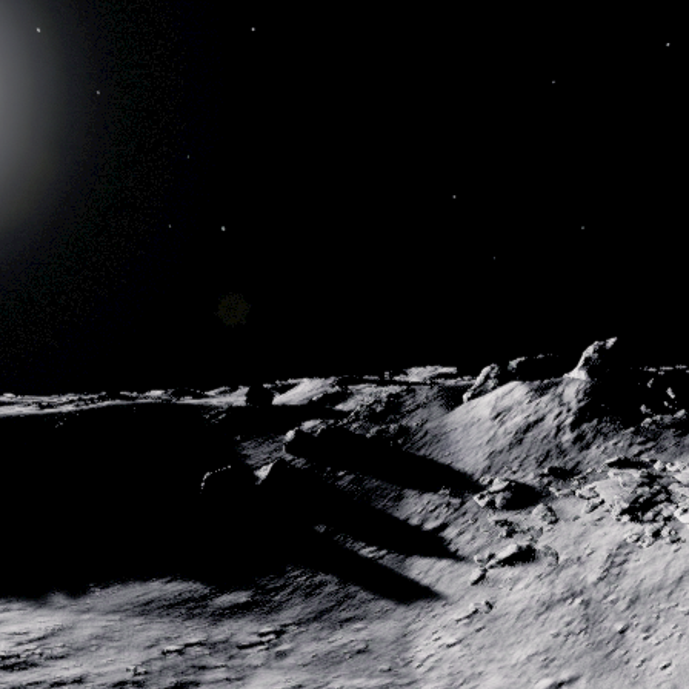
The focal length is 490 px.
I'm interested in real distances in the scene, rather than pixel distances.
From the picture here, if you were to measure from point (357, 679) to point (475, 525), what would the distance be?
38.8 ft

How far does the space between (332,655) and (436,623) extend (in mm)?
4544

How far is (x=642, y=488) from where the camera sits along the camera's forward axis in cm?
2395

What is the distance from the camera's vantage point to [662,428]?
96.4 feet

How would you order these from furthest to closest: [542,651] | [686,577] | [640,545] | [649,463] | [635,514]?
[649,463]
[635,514]
[640,545]
[686,577]
[542,651]

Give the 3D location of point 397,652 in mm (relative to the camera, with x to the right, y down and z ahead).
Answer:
(2058, 12195, 18651)

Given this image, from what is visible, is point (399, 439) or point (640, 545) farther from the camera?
point (399, 439)

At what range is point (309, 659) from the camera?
1835 centimetres

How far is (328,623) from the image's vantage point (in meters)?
20.9

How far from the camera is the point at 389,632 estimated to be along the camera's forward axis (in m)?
19.9

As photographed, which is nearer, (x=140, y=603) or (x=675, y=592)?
(x=675, y=592)

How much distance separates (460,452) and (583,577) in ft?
48.1

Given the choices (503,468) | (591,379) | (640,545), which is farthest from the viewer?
(591,379)

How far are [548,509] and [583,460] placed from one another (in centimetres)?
518

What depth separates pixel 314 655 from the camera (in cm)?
1853

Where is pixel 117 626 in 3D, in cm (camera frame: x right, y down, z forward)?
(-1001, 1259, 2077)

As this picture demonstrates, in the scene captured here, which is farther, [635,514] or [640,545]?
[635,514]

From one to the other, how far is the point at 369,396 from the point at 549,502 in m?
25.6

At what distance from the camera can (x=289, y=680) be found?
17010 mm

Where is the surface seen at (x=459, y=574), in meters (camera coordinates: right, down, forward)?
(5.42, 11.10, 22.93)

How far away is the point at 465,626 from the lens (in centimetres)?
1936

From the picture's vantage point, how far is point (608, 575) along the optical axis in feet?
64.6

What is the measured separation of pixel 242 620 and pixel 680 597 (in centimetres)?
1751
